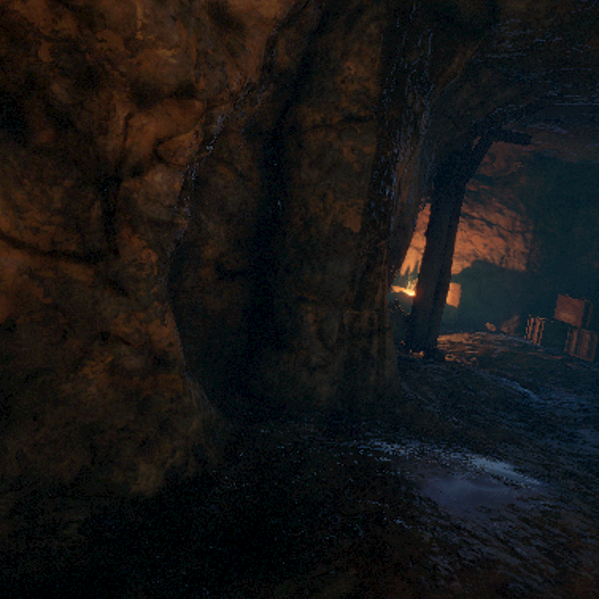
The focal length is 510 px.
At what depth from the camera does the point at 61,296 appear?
3.40 metres

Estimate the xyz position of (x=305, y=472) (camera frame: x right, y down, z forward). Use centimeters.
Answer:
(2, 122, 392)

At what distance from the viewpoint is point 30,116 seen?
3.52 metres

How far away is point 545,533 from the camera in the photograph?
3811mm

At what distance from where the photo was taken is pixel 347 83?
5.09 metres

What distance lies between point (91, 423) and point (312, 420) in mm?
2575

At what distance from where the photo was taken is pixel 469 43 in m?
6.00

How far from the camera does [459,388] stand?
24.5 ft

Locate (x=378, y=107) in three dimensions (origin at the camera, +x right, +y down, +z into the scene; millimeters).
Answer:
(808, -2004, 5164)

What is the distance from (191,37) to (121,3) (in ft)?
2.18

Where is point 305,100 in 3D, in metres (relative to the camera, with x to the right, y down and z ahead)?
(0.06, -2.11, 5.17)

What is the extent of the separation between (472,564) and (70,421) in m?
2.46

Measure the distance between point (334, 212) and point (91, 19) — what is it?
3036 mm

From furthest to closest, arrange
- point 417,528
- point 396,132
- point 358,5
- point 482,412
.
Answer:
point 482,412 → point 396,132 → point 358,5 → point 417,528

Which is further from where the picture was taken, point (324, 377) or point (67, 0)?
point (324, 377)

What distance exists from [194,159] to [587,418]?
6115 millimetres

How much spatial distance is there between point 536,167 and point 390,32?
30.5 feet

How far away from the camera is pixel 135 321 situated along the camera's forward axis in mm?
3454

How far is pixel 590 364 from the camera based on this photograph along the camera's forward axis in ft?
37.6

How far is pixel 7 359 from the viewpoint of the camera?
126 inches

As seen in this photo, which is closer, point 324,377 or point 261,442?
point 261,442

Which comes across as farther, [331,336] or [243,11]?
[331,336]

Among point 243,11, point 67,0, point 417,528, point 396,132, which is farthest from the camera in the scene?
point 396,132
